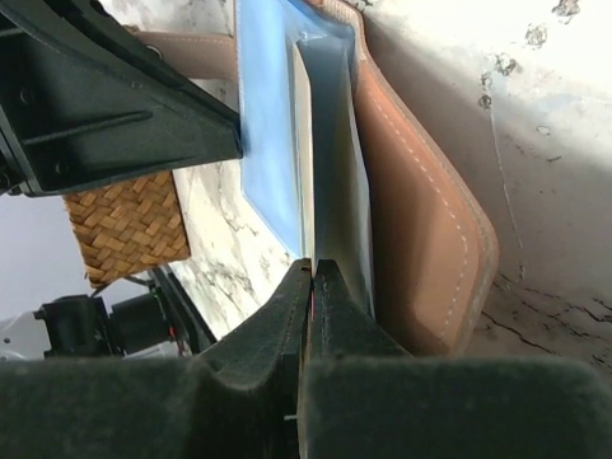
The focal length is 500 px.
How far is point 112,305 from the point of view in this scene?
592mm

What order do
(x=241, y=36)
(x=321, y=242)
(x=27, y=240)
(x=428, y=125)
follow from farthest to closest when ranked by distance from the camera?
(x=27, y=240) → (x=241, y=36) → (x=321, y=242) → (x=428, y=125)

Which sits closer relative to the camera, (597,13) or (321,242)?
(597,13)

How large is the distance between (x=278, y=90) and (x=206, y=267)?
0.25 metres

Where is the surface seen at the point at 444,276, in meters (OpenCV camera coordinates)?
(0.028, 0.009, 0.100)

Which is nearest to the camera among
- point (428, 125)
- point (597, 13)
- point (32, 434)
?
point (32, 434)

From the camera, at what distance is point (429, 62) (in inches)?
4.34

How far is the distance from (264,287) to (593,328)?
0.652ft

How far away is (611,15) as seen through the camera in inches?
2.83

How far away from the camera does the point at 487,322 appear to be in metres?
0.12

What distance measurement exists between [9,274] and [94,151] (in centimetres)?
70.7

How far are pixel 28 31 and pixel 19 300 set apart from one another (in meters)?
0.76

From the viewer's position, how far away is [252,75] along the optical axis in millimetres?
175

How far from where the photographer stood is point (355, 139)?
12.0 centimetres

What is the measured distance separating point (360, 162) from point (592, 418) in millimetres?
94

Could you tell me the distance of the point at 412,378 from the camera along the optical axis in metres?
0.03

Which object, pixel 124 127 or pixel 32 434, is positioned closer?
pixel 32 434

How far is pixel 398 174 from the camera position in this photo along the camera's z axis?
0.361ft

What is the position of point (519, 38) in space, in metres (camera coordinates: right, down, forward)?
(0.039, -0.035, 0.088)

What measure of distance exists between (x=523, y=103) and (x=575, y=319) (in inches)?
1.72

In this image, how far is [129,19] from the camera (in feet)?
1.27

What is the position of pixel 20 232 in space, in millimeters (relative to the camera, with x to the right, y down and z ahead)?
(-432, 3, 783)

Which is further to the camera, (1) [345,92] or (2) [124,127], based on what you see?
(2) [124,127]
